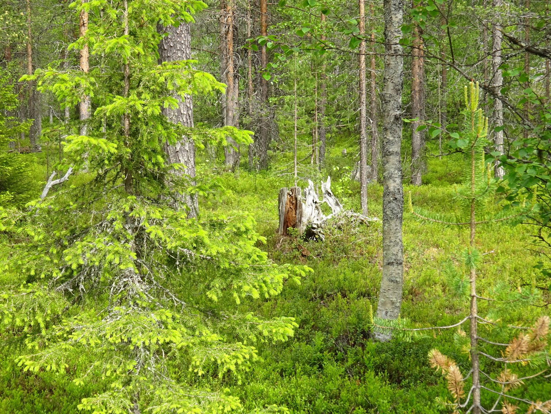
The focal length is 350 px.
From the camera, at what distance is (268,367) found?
5293 millimetres

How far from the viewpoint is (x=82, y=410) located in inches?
181

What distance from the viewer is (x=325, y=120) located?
16219mm

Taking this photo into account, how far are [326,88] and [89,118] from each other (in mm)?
15740

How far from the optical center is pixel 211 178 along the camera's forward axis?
3.73 m

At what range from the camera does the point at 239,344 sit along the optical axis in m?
3.14

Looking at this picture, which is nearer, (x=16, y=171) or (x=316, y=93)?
(x=16, y=171)

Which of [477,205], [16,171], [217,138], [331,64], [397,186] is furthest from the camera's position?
[331,64]

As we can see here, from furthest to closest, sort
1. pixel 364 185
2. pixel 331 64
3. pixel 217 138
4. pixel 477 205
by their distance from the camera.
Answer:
pixel 331 64
pixel 364 185
pixel 217 138
pixel 477 205

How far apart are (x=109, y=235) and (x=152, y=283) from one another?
89cm

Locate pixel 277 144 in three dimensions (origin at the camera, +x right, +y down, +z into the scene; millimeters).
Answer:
(110, -3078, 17344)

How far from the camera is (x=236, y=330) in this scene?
3.53 metres

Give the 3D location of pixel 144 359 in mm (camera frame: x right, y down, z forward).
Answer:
(-1261, 1464, 3391)

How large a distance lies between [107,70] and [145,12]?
2.63 ft

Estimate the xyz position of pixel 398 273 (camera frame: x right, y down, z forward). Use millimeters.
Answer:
(1888, 1014, 5387)

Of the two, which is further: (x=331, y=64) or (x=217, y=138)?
(x=331, y=64)

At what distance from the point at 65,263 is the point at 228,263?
165 cm

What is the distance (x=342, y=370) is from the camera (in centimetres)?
500

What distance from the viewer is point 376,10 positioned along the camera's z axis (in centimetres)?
1595

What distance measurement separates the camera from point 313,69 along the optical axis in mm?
14055

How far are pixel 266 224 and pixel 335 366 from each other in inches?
250

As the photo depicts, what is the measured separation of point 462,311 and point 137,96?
650cm

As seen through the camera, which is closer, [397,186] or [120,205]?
[120,205]
